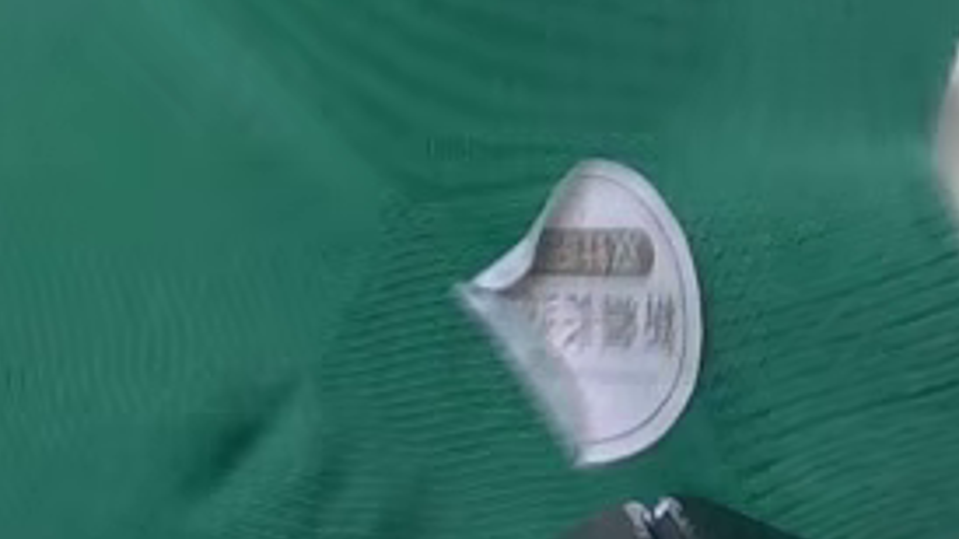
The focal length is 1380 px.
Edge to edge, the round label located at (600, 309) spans 0.017m.
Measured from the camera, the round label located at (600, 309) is 0.115m away.
